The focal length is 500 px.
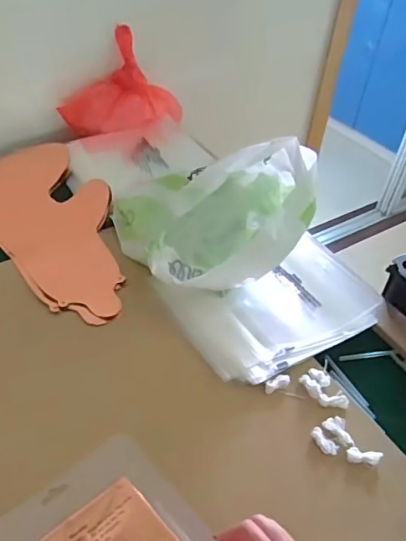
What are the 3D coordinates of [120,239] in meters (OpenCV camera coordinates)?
(-0.127, -0.045, 0.753)

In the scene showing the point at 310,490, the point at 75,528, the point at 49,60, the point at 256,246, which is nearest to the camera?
the point at 75,528

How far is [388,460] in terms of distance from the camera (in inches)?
20.90

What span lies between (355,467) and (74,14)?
867mm

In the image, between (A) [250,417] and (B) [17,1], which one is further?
(B) [17,1]

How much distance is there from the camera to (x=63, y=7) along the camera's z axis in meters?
0.89

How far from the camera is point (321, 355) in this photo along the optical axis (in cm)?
62.7

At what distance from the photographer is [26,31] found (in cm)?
85.9

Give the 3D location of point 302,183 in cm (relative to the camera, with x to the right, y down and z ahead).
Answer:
(13.2, -11.4, 69.2)

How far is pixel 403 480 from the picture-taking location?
521 millimetres

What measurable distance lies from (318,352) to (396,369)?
0.335 feet

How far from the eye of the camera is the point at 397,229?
7.472 ft

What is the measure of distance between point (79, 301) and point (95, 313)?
3.4cm

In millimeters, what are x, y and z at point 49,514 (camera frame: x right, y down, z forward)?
(-147, 235, 452)

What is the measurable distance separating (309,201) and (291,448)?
32.9 centimetres

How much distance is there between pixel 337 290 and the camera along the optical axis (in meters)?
0.70

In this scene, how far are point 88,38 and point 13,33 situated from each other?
0.16m

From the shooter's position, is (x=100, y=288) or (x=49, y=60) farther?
(x=49, y=60)

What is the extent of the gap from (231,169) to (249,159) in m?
0.03

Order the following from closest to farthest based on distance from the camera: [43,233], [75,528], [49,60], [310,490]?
[75,528] < [310,490] < [43,233] < [49,60]

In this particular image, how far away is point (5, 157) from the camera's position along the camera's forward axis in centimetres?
89.4

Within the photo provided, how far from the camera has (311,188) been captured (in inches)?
27.37

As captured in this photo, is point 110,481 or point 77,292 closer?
point 110,481
